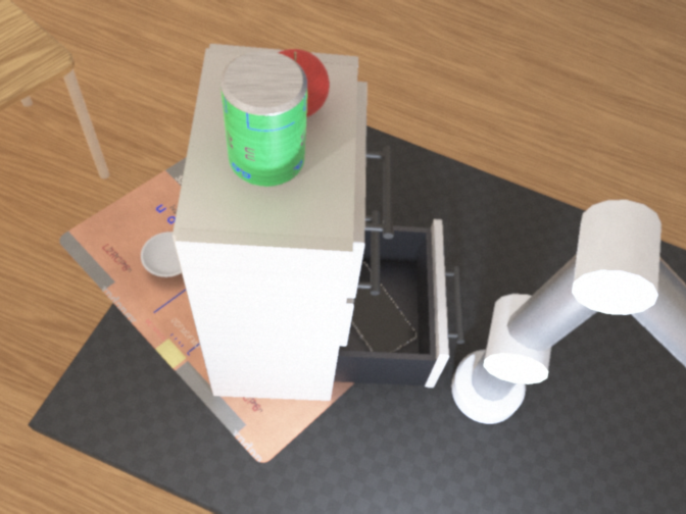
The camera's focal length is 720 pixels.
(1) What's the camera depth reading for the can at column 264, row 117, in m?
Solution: roughly 0.60 m
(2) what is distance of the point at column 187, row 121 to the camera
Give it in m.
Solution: roughly 2.30 m
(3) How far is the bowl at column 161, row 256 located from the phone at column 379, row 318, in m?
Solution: roughly 0.35 m
